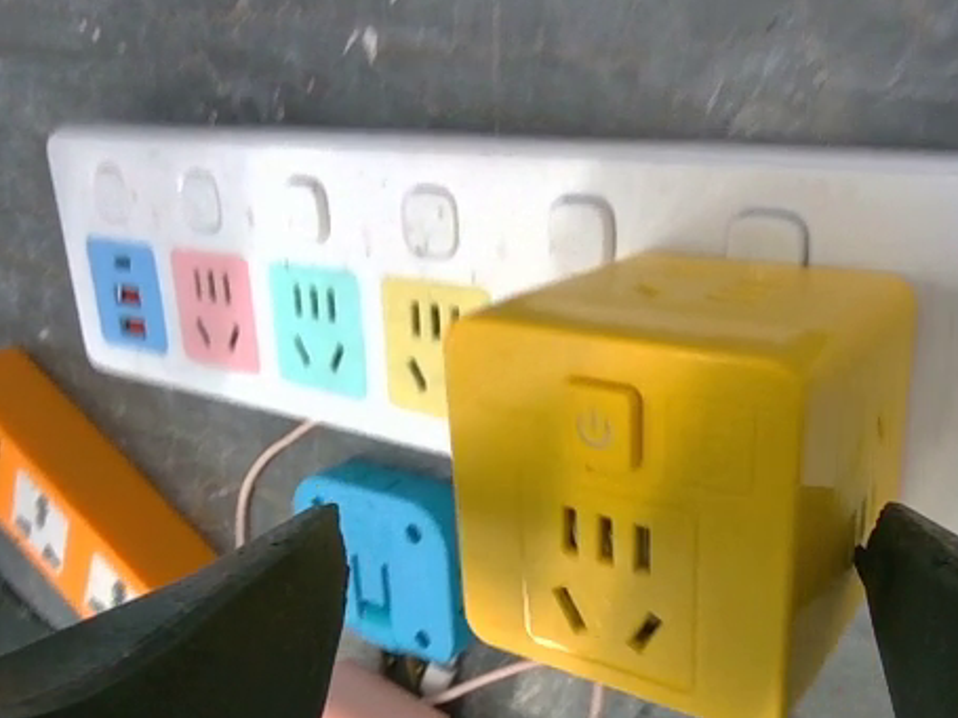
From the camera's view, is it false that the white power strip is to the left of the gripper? no
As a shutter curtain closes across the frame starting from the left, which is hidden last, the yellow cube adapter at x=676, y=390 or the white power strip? the yellow cube adapter
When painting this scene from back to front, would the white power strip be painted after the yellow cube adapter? no
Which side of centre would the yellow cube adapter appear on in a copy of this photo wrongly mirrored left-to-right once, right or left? left
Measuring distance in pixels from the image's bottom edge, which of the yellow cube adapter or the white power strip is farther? the white power strip
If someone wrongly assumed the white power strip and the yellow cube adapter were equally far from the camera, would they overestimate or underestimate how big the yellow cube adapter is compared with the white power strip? overestimate
